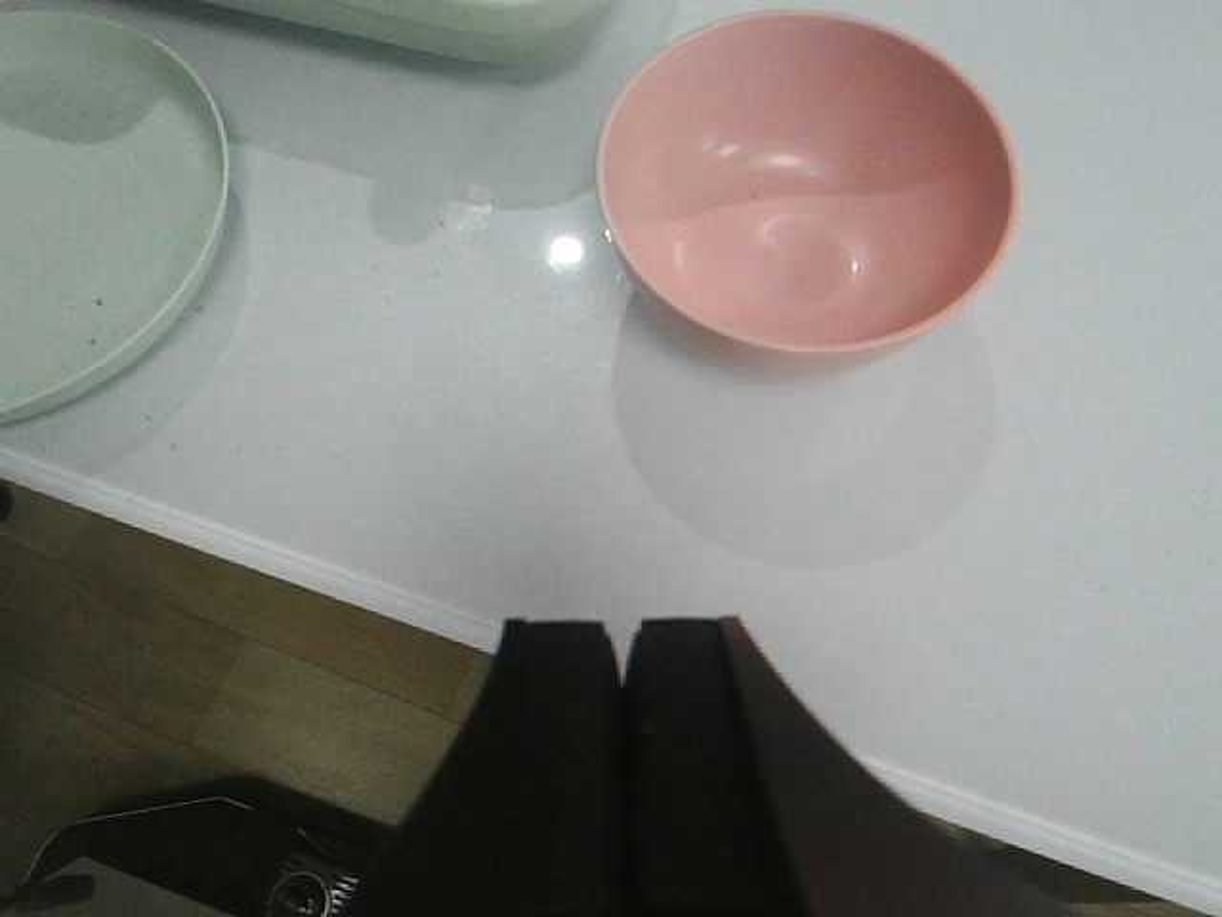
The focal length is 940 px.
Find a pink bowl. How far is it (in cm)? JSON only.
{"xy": [808, 180], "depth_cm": 35.2}
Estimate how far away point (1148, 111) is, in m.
0.392
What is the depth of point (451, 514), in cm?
32.5
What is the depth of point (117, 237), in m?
0.362
